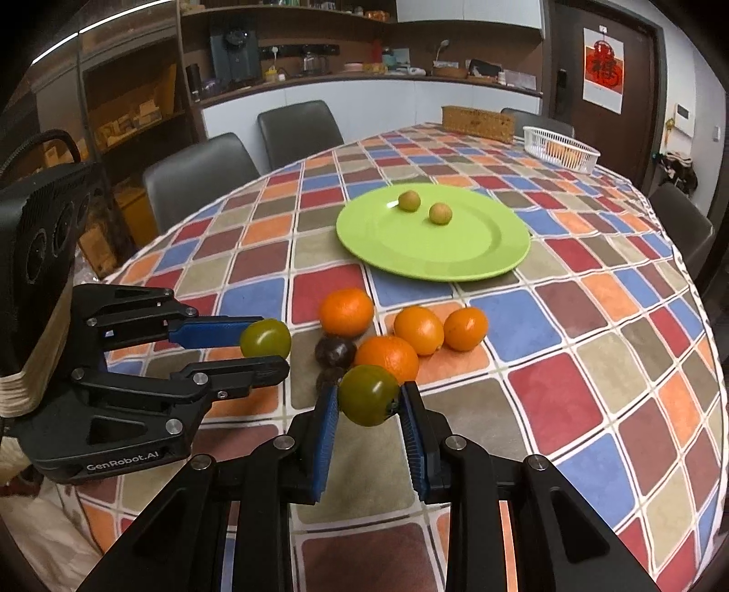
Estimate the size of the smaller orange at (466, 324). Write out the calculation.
Physical size ≈ 3.1 cm
Opposite edges: (466, 307), (466, 351)
Apparent size = 351 - 307 = 44 px
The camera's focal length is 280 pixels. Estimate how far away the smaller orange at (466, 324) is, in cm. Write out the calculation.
Depth = focal length * physical size / apparent size = 280 * 3.1 / 44 = 19.7 cm
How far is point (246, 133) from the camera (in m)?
0.857
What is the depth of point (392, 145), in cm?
65.1
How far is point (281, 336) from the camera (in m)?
0.143
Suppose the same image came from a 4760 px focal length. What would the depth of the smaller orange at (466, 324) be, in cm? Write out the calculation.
Depth = focal length * physical size / apparent size = 4760 * 3.1 / 44 = 335.4 cm
